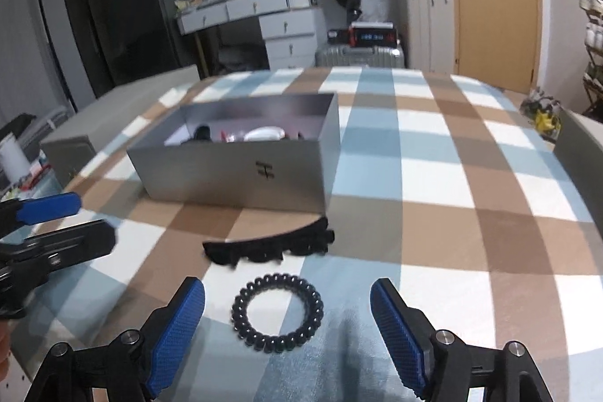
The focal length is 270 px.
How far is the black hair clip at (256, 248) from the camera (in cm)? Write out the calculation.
True span ≈ 8.8 cm
Edges: (210, 259), (334, 232)
Span in the image = √((334 − 210)² + (259 − 232)²) = 127 px
Distance = focal length × true span ÷ span in the image = 270 × 8.8 ÷ 127 = 18.7 cm
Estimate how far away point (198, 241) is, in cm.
20.4
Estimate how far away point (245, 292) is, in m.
0.156
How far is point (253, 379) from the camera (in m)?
0.121
